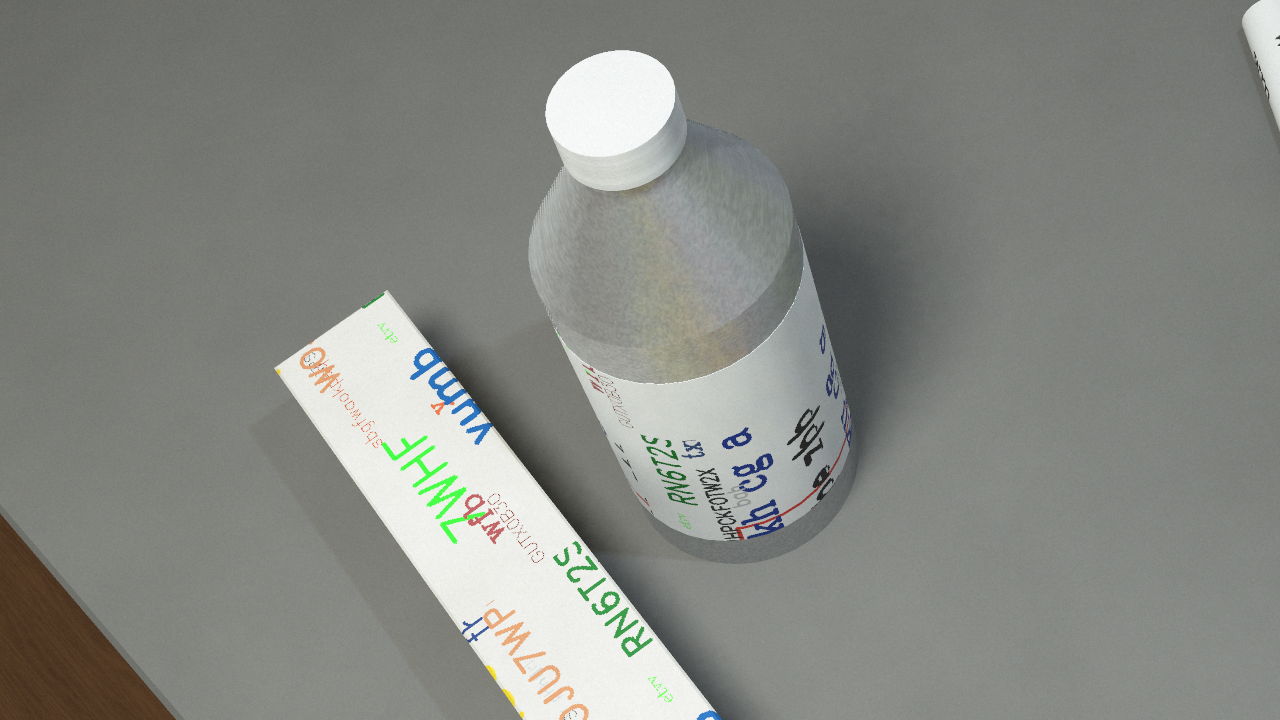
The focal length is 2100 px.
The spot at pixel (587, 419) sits 25 inches from the camera.
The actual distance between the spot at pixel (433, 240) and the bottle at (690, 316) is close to 8 inches.
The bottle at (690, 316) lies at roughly 19 inches from the camera.
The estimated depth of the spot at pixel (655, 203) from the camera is 19 inches.
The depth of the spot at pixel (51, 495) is 26 inches.
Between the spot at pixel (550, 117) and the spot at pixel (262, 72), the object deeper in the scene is the spot at pixel (262, 72).
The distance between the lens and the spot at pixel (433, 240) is 27 inches.
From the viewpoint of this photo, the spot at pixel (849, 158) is 26 inches away.
